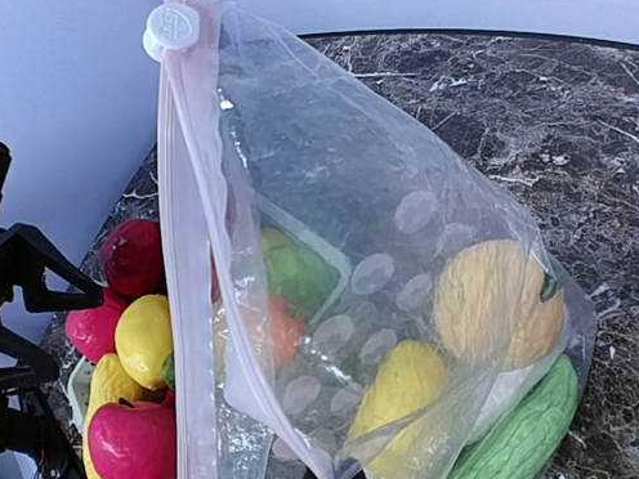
How far apart are point (419, 8) and point (543, 439) in real space, point to point (mm)?
Answer:
529 millimeters.
Depth estimate for point (607, 430), please. Answer in mm.
Answer:
236 millimeters.
Which is farther out, point (22, 110) or point (129, 76)?
Answer:
Point (129, 76).
Going by depth from the camera, is point (604, 370) the nearer one relative to point (419, 8)? (Y/N)
Answer:
Y.
